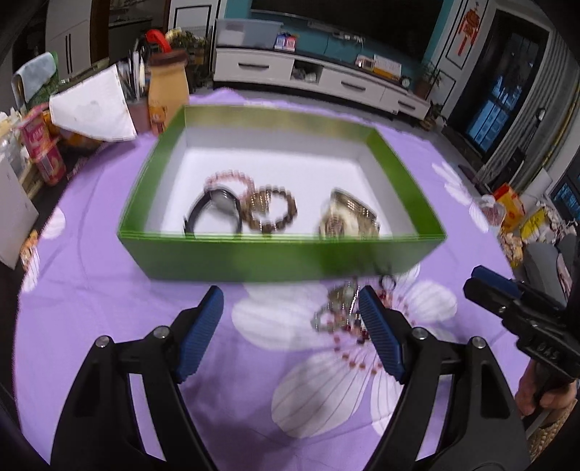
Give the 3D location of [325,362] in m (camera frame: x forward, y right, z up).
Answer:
(0.161, 0.030, -0.111)

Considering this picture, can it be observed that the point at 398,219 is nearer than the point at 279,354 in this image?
No

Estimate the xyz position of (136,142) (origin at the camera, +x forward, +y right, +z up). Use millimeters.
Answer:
(277, -248, 141)

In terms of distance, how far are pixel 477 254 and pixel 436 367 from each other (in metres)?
0.37

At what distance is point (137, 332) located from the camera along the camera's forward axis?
0.457 ft

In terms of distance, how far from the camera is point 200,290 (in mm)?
177

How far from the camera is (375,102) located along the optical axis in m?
1.68

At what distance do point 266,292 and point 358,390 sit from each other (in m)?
0.12

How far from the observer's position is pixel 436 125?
2.13 metres

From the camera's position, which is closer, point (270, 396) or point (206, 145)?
point (270, 396)

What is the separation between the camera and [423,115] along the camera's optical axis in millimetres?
1793

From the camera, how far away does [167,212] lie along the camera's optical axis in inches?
8.45

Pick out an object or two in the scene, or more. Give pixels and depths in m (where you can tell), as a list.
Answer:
- brown bead bracelet [273,213]
- green box [274,257]: 0.155 m
- black band [212,213]
- white paper [94,105]
- pink bead bracelet [228,177]
- yellow bottle [169,90]: 0.245 m

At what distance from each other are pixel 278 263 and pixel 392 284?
139 mm

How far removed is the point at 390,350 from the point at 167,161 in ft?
0.82

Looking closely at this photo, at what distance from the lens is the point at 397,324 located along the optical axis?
0.263 ft

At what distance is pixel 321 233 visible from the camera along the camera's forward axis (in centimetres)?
23.3
